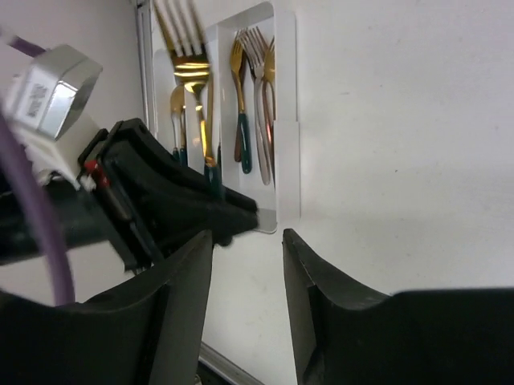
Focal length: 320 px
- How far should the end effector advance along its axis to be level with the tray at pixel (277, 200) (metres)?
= 0.148
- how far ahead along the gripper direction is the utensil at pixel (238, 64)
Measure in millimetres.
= 314
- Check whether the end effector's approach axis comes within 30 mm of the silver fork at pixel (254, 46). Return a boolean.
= False
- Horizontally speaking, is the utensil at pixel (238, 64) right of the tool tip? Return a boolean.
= False
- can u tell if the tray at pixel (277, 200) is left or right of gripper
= right
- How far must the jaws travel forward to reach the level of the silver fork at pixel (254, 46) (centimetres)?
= 31.7
